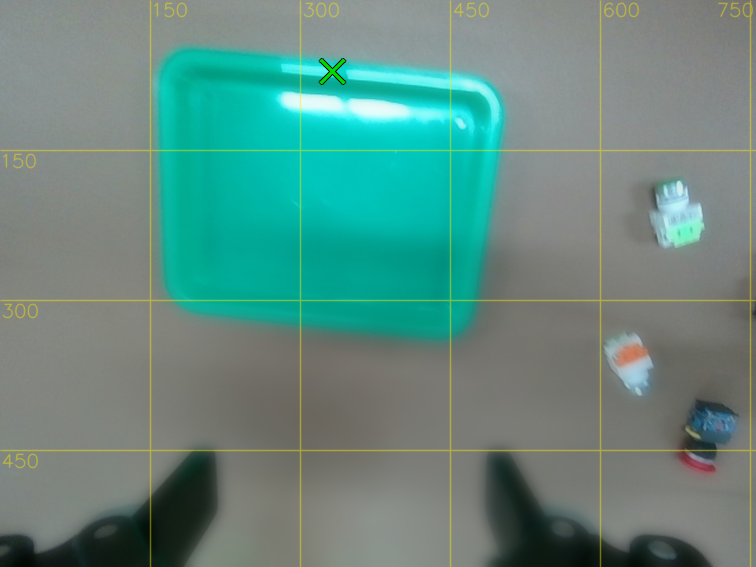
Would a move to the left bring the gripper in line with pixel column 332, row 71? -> Yes.
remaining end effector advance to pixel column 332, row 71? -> 28.0 cm.
